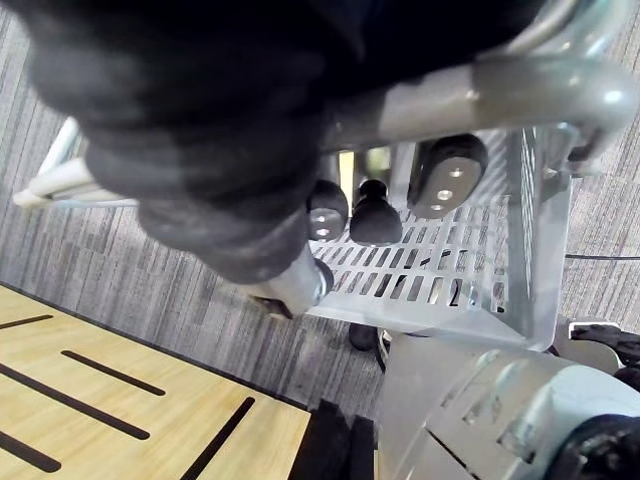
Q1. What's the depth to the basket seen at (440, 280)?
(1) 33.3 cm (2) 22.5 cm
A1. 2

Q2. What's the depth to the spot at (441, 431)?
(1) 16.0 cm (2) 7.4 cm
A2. 1

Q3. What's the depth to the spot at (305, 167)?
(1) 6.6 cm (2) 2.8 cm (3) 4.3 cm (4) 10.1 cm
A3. 1

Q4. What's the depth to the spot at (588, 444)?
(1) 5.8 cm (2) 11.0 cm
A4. 2

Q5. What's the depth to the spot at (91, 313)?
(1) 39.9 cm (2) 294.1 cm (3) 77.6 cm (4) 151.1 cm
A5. 3

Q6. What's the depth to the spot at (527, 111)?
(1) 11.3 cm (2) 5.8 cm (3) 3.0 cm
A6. 2

